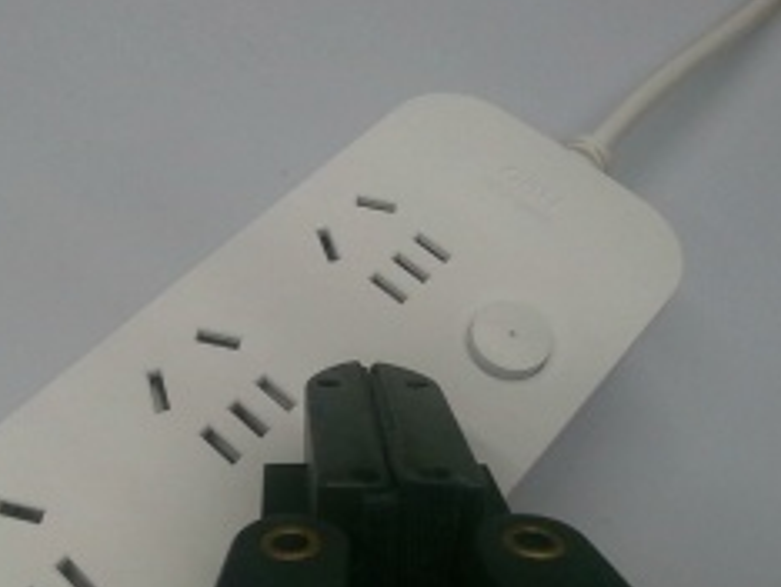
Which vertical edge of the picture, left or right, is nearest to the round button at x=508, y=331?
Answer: right
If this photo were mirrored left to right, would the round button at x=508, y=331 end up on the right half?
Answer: no
